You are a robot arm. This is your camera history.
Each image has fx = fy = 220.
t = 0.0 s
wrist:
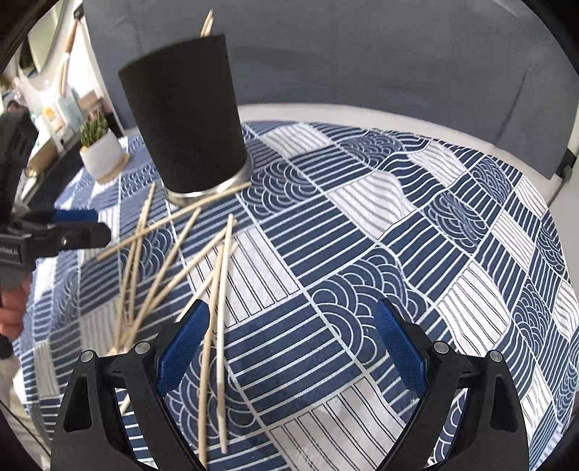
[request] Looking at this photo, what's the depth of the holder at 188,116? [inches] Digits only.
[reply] 6.0
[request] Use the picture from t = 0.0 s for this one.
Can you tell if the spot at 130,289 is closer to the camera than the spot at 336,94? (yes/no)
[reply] Yes
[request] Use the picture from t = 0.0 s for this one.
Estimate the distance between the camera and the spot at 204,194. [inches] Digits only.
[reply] 8.6
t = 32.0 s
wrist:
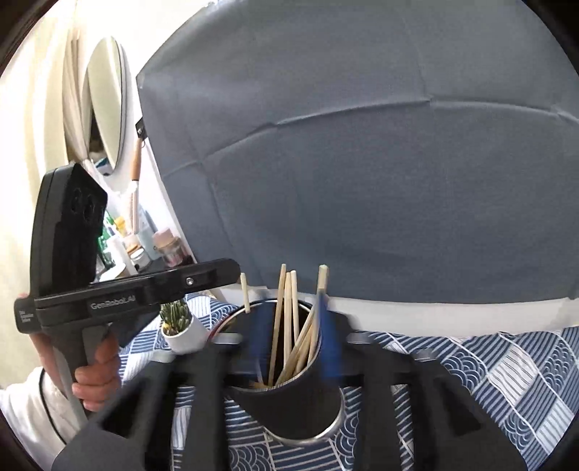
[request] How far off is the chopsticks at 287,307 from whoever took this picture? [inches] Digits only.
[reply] 7.6
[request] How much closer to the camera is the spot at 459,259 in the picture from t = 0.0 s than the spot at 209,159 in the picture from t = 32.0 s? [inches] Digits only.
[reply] 8.7
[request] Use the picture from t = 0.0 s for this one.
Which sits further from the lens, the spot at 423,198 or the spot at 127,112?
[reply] spot at 127,112
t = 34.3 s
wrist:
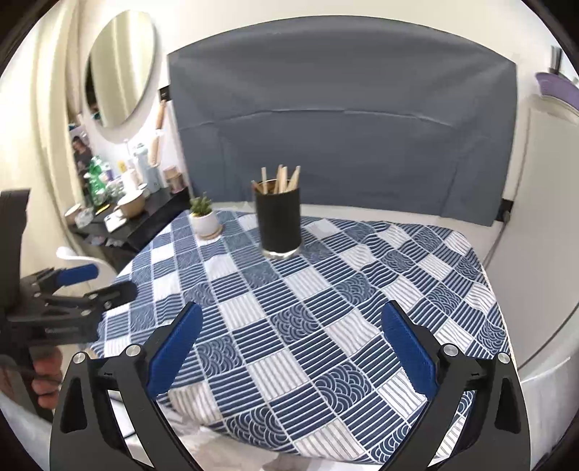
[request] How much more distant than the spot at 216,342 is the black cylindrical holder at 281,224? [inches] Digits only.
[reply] 5.4
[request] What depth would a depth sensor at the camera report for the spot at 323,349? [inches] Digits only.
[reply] 13.3
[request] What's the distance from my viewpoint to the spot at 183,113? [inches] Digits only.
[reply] 25.0
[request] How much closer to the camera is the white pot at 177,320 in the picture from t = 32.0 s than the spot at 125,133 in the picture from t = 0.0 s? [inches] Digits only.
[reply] 5.4
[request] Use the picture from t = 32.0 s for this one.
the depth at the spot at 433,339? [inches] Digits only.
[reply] 10.4
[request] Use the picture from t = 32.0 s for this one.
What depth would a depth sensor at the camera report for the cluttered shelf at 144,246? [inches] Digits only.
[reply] 25.1
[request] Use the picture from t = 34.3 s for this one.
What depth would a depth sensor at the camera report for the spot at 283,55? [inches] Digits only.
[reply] 18.3
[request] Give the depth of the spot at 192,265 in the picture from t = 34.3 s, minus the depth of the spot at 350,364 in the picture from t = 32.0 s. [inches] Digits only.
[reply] 18.1
